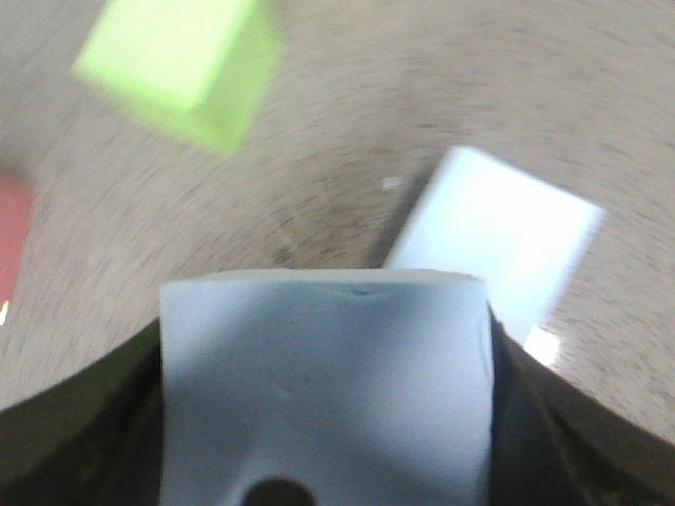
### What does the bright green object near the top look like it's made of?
It looks like smooth plastic or painted wood.

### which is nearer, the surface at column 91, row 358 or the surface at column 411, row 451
surface at column 411, row 451

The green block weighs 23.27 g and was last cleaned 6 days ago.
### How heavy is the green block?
23.27 g

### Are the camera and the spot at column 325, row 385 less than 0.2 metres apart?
yes

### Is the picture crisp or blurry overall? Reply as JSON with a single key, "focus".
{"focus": "blurry"}

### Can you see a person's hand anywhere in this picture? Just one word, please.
No

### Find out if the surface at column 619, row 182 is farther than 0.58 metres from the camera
no

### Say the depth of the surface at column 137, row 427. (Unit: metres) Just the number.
0.084

